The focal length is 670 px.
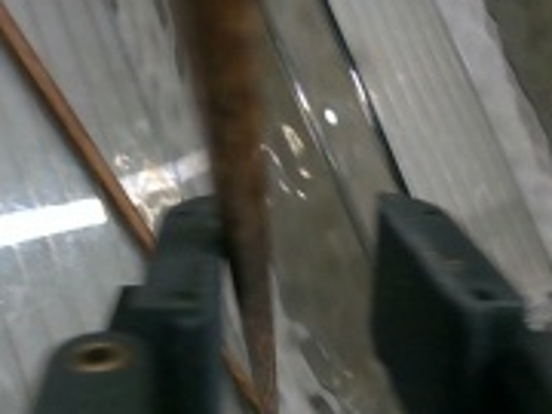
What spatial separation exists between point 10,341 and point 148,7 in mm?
111

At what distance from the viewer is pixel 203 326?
0.08m

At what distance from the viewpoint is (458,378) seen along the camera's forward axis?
0.08m

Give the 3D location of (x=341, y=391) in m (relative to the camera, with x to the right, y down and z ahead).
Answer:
(0.021, 0.059, 0.215)

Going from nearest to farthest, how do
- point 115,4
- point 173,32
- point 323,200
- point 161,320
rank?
point 161,320, point 323,200, point 173,32, point 115,4

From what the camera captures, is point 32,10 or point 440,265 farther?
point 32,10

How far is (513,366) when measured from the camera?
0.247 feet

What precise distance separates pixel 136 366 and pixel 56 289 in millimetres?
135

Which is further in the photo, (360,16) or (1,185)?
(360,16)

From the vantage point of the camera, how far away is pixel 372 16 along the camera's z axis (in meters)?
0.30

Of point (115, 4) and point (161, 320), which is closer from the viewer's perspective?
point (161, 320)

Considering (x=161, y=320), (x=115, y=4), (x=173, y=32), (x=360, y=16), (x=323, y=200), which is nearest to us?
(x=161, y=320)

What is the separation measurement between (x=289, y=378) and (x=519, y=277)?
13.3 cm

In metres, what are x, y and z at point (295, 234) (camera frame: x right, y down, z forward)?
(0.005, 0.008, 0.190)

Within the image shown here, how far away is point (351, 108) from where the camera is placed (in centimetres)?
18.1

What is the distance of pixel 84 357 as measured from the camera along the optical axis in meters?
0.07

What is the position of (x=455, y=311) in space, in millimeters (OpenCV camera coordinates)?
(20, 12, 77)

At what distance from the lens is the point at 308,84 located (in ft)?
0.62

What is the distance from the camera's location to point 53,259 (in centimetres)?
19.6

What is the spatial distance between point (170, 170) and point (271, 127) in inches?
2.14

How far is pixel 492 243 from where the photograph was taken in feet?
0.99

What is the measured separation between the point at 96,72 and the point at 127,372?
173 mm

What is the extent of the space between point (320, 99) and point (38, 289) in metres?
0.10
